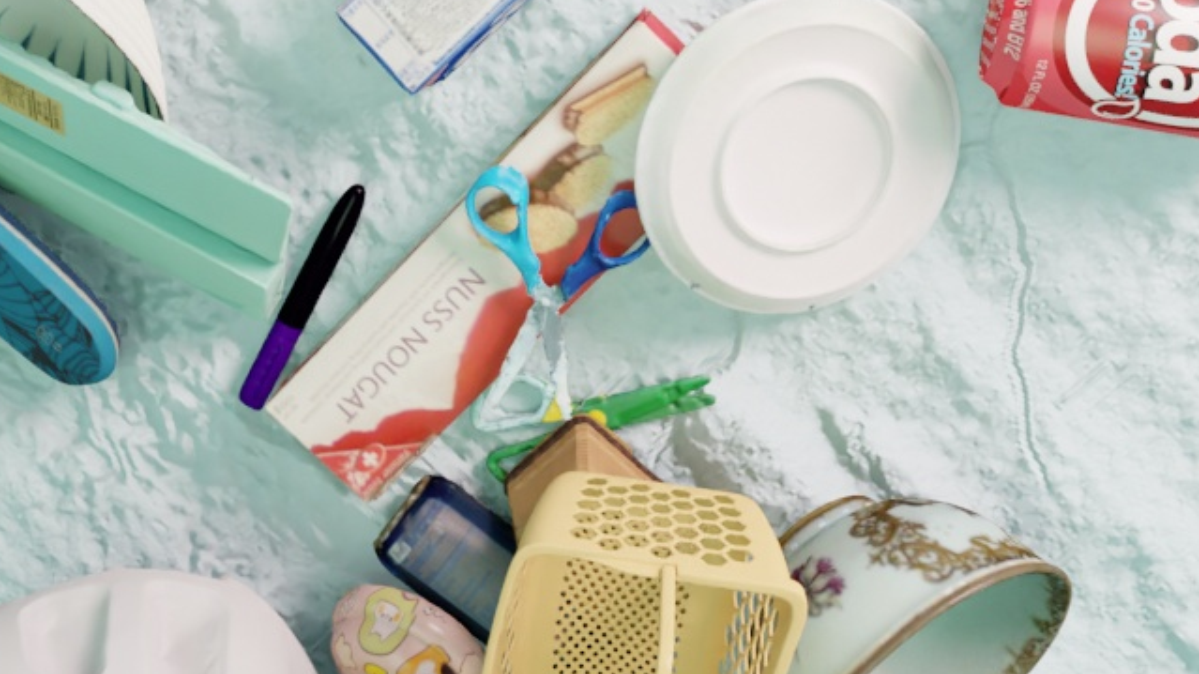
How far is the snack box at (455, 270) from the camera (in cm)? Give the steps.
Edge pixels: (682, 45), (298, 443)
Physical size parallel to the image plane ~ 26.6 cm
Size in the image = sqrt((682 - 298)**2 + (443 - 45)**2) = 553 px
Focal length ~ 1720 px
Distance from the camera = focal length * physical size / size in the image = 1720 * 26.6 / 553 = 82.7 cm
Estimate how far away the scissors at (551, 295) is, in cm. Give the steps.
Edge pixels: (508, 164), (508, 431)
Physical size parallel to the image plane ~ 12.3 cm
Size in the image = 431 - 164 = 267 px
Distance from the camera = focal length * physical size / size in the image = 1720 * 12.3 / 267 = 79.2 cm
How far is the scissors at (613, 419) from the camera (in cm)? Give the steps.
Edge pixels: (485, 462), (710, 379)
Physical size parallel to the image plane ~ 12.0 cm
Size in the image = sqrt((710 - 485)**2 + (462 - 379)**2) = 240 px
Distance from the camera = focal length * physical size / size in the image = 1720 * 12.0 / 240 = 86.0 cm
